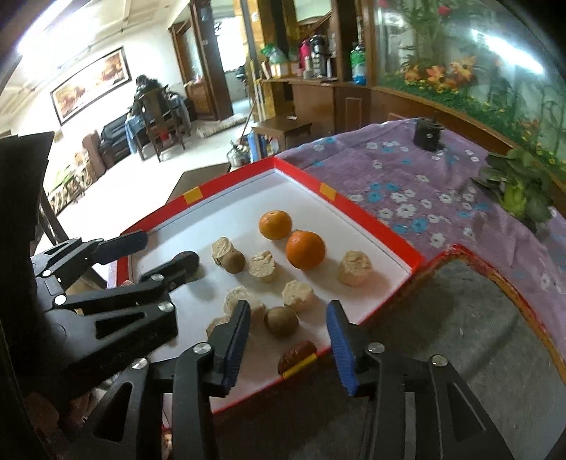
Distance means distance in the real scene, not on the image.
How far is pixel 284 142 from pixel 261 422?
134.4 centimetres

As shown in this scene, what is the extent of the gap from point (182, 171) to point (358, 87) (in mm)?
1858

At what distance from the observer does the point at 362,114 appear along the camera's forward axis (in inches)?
46.64

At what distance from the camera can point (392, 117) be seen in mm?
1053

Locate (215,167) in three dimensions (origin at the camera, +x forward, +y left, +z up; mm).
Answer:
(950, 333, 404)

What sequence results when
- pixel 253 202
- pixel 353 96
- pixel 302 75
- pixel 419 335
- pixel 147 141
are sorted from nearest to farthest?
pixel 419 335, pixel 253 202, pixel 353 96, pixel 302 75, pixel 147 141

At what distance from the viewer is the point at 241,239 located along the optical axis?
23.6 centimetres

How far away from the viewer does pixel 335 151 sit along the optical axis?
0.356 metres

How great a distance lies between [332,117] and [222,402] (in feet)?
5.162

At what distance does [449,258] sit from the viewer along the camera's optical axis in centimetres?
18.6

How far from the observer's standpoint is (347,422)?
114 millimetres

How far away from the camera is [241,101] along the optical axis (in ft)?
11.629

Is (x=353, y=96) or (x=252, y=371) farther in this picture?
(x=353, y=96)

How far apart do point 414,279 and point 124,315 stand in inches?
8.65

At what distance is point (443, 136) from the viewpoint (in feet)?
1.331

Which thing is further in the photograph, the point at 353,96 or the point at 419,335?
the point at 353,96

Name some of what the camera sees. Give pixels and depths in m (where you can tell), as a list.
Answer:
- beige chunk (298, 295): 0.168 m
- black cup (428, 136): 0.335 m
- grey mat (460, 318): 0.147 m
- red-rimmed white tray (371, 219): 0.204 m
- leafy plant (520, 184)

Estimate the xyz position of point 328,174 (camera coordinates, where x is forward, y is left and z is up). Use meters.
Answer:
(0.315, -0.066, 0.117)
